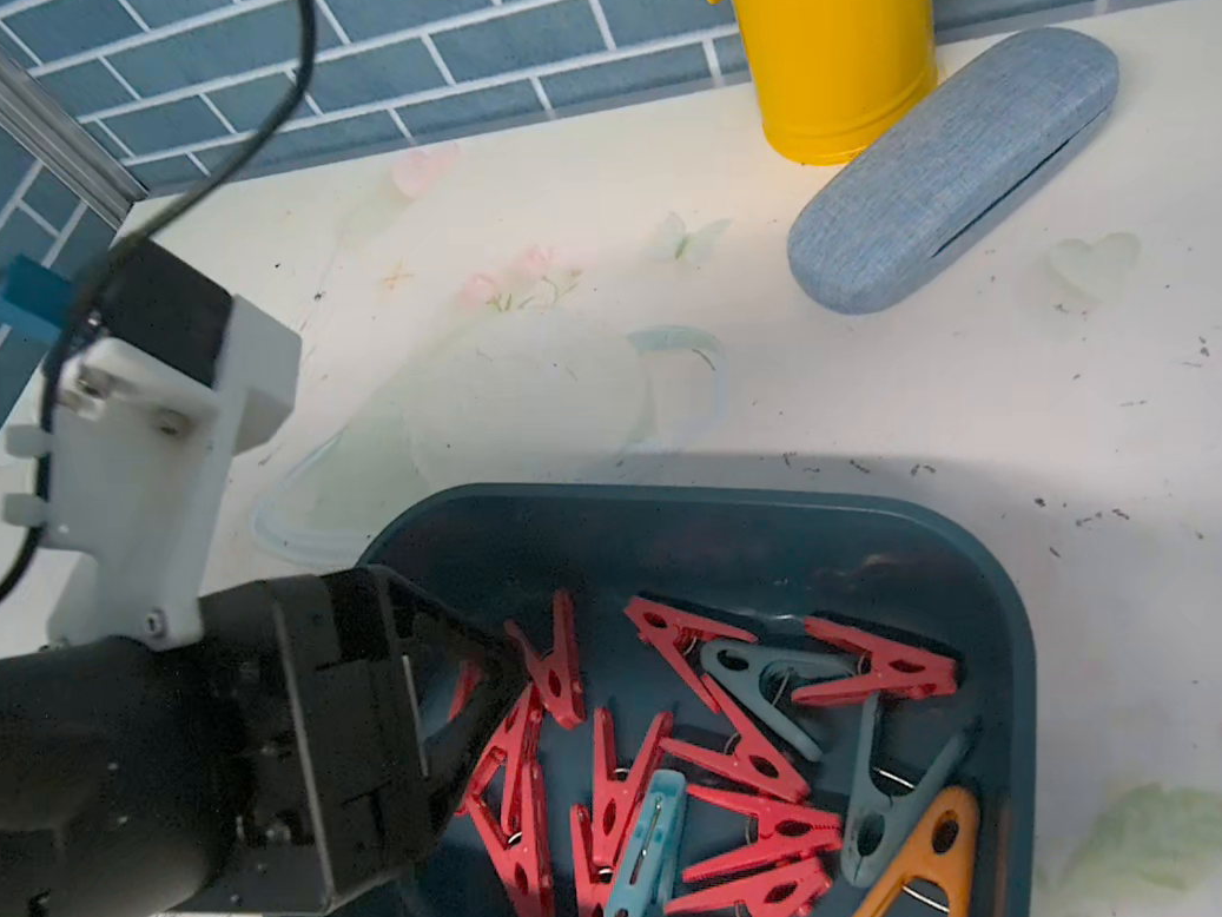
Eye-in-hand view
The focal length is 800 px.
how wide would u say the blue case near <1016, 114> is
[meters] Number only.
0.061
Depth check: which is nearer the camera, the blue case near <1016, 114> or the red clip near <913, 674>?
red clip
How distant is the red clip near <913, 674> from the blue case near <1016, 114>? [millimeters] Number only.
235
